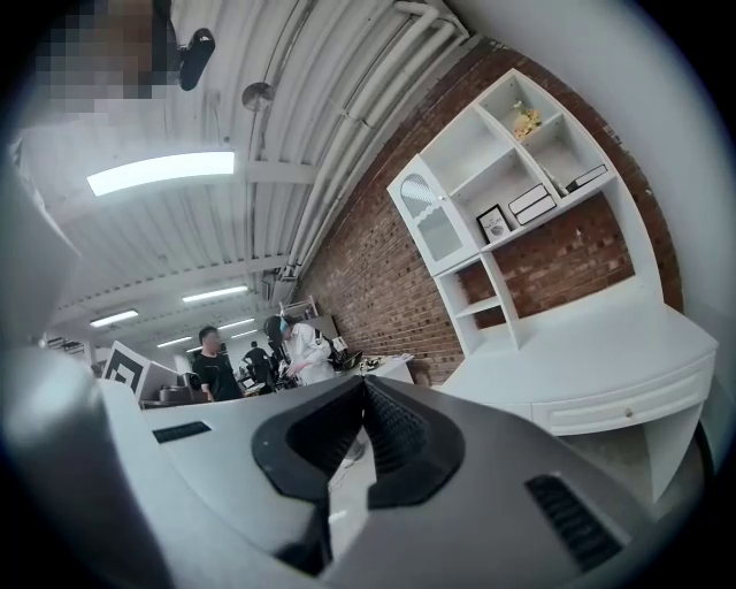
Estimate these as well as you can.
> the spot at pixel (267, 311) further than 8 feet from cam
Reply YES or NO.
YES
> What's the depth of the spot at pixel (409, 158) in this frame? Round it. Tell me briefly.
Its depth is about 4 feet.
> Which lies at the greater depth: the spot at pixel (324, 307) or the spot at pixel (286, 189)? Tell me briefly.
The spot at pixel (324, 307) lies farther out.
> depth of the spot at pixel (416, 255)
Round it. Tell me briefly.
Its depth is about 4 feet.
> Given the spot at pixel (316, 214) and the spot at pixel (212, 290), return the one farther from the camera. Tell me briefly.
The spot at pixel (212, 290) is deeper.
